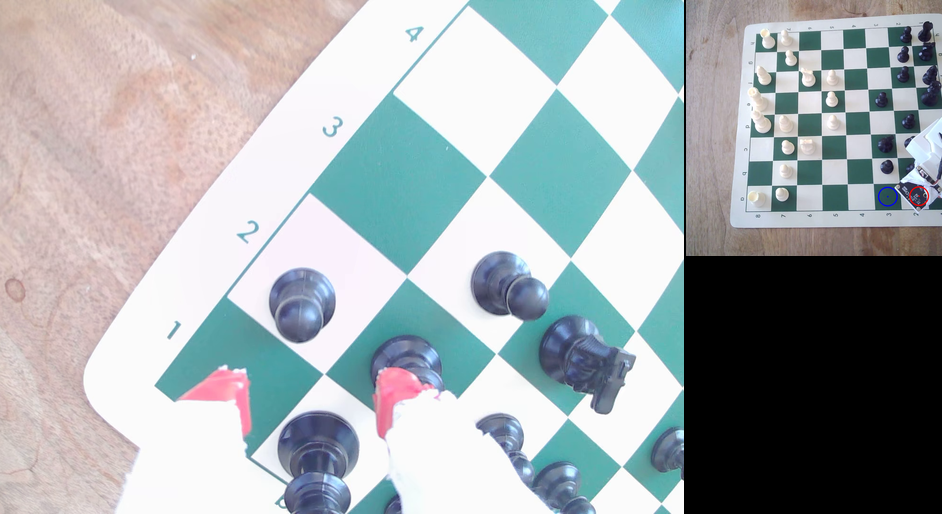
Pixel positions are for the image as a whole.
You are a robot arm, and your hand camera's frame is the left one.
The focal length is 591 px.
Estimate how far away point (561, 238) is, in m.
0.167
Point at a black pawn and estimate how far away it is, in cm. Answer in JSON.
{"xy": [302, 306], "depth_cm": 14.2}
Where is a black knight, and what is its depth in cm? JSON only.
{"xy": [583, 361], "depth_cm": 15.1}
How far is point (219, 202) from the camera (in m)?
0.165
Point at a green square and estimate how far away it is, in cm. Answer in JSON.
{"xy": [396, 182], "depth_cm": 16.4}
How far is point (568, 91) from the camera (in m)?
0.160
